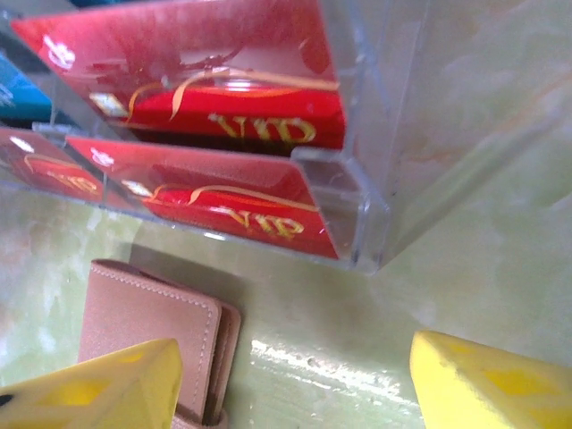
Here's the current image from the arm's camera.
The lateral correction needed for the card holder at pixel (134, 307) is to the left.
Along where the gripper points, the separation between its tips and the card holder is 45 mm.
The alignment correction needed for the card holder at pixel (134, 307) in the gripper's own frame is 65 mm to the left and 23 mm down.
